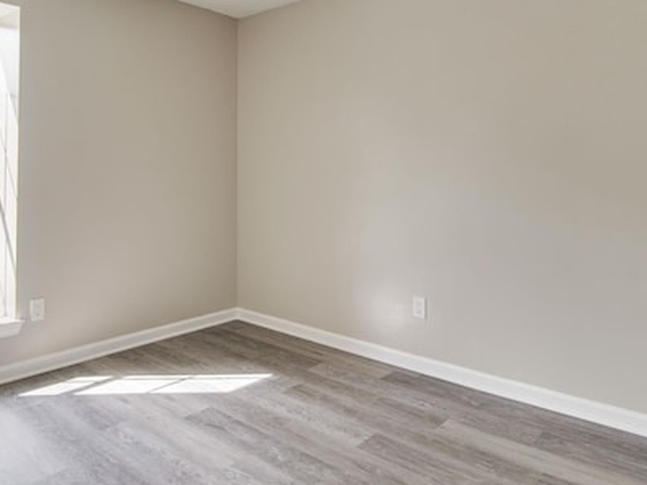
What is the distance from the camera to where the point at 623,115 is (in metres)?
2.65

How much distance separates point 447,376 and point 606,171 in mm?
1415

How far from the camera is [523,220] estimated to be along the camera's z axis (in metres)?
2.96

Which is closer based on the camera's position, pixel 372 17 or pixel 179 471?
pixel 179 471

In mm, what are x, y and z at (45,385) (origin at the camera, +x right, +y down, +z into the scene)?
(-1581, 815, 2851)

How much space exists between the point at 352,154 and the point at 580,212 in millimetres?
1403

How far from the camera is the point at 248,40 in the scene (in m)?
4.10

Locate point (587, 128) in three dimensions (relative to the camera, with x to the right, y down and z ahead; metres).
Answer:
(1.27, -0.57, 2.74)

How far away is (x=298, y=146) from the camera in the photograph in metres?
3.87

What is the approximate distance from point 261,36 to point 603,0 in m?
2.32

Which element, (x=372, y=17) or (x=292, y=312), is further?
(x=292, y=312)

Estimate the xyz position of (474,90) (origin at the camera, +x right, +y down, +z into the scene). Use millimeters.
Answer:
(835, -861, 3051)

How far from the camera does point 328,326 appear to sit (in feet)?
12.6

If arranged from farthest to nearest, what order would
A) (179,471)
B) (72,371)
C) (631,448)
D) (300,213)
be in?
(300,213)
(72,371)
(631,448)
(179,471)

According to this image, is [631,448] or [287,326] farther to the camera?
[287,326]

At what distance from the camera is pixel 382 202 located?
3480mm

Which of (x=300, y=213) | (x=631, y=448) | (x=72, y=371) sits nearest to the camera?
(x=631, y=448)

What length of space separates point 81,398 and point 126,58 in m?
2.18

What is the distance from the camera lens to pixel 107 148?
10.8 feet

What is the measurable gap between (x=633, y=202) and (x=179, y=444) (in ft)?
7.79

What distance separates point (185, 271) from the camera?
3.94m

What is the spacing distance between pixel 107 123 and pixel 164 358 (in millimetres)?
1590

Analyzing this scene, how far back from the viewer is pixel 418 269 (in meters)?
3.35
